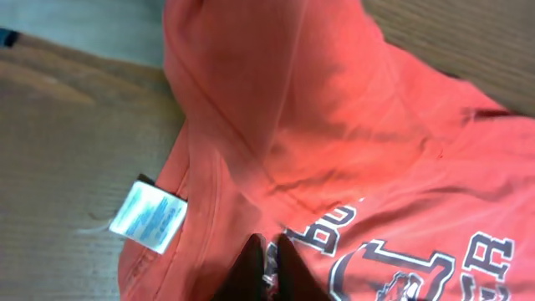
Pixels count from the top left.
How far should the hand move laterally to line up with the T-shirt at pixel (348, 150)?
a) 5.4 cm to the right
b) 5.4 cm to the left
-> a
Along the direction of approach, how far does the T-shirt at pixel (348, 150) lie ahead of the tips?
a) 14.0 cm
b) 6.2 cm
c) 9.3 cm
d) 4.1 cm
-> c
